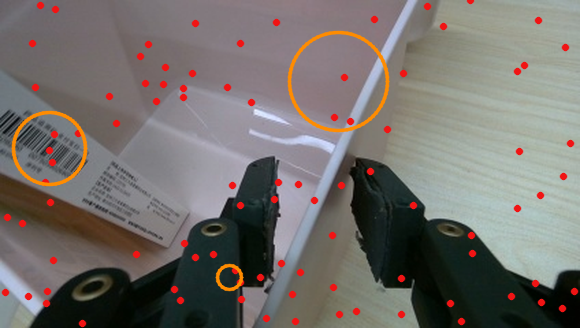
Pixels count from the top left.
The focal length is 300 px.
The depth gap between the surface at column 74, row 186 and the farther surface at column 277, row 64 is 4 inches.
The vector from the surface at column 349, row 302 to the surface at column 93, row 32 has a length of 10 inches.
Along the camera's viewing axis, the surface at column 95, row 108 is 9 inches out.
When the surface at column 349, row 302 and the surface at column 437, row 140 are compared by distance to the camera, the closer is the surface at column 349, row 302.
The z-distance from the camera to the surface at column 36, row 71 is 7 inches.
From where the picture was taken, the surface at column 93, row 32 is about 8 inches away.
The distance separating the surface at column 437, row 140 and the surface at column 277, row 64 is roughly 5 inches.
